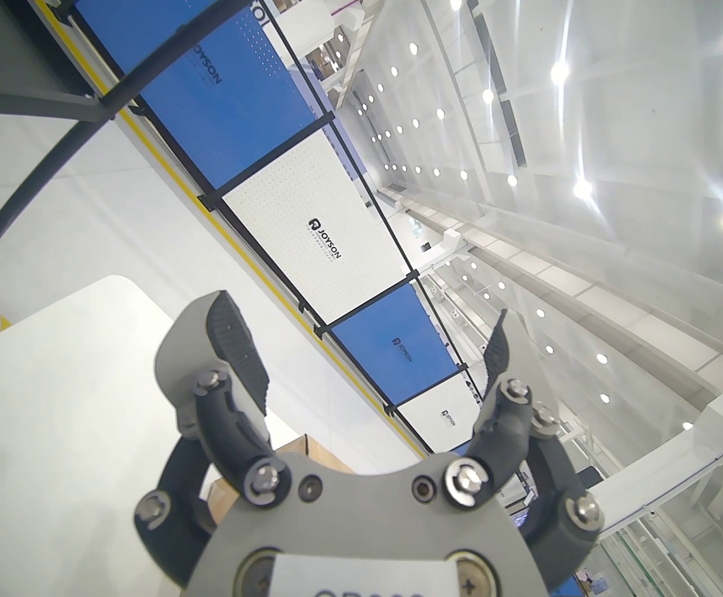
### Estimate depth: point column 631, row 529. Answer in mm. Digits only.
6052

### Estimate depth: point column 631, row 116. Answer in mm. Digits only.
5366

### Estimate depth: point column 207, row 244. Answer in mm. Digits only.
1825

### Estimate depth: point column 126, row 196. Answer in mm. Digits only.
1347

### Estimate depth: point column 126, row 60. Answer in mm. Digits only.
1635

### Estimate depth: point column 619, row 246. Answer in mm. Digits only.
7102

